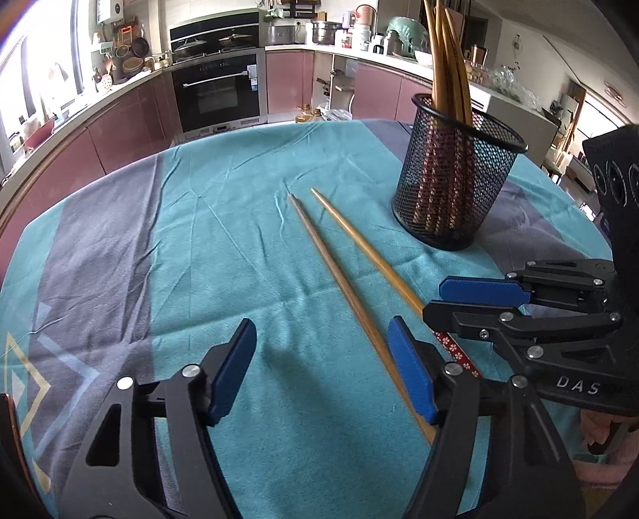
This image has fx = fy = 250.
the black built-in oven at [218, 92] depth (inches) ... 64
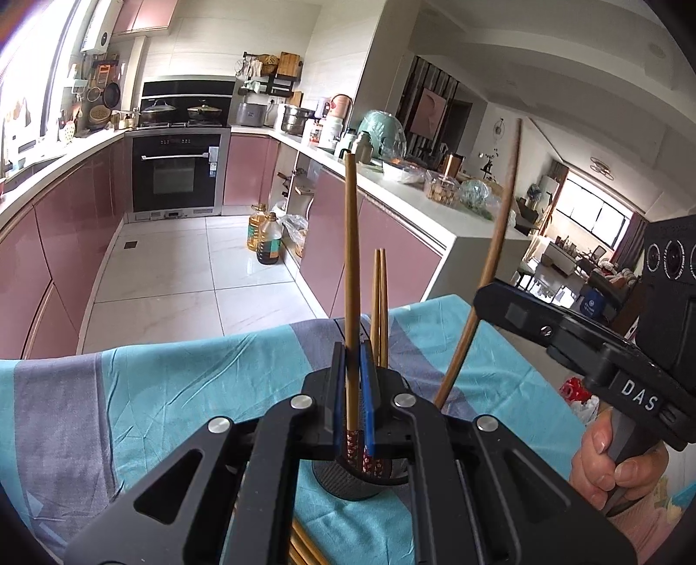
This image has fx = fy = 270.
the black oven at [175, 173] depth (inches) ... 66
